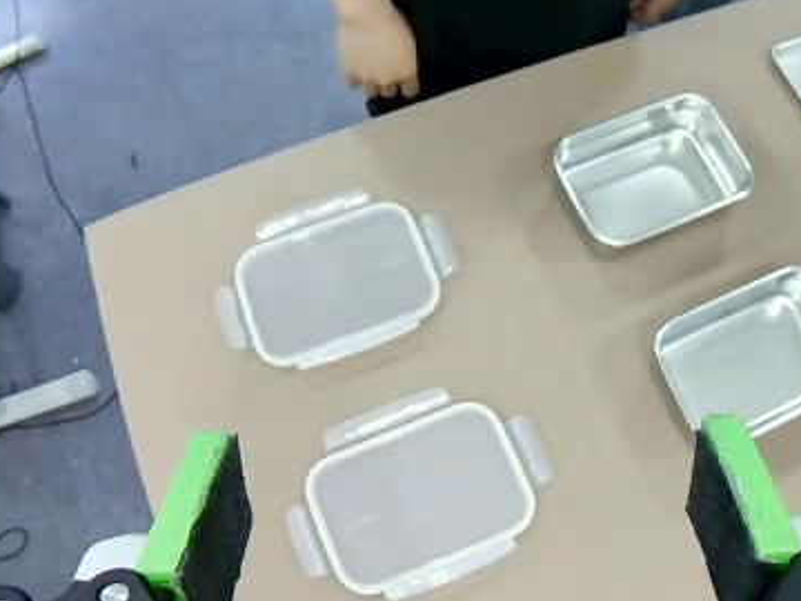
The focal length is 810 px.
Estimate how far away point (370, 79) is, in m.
0.844
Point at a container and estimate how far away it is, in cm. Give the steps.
Pixel: (659, 165)
Opposite edges: (571, 203), (731, 136)
Apparent size = √((731 − 571)² + (203 − 136)²) = 173 px
True size ≈ 18.3 cm
Distance from the camera = focal length × true size / apparent size = 810 × 18.3 / 173 = 85.7 cm
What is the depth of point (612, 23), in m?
0.937
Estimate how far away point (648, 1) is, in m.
0.932
